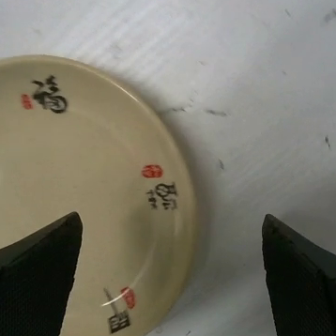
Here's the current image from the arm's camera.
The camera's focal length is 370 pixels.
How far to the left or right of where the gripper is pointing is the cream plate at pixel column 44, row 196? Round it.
left by 0.07 m
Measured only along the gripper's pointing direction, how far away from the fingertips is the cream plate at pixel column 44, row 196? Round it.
roughly 0.03 m
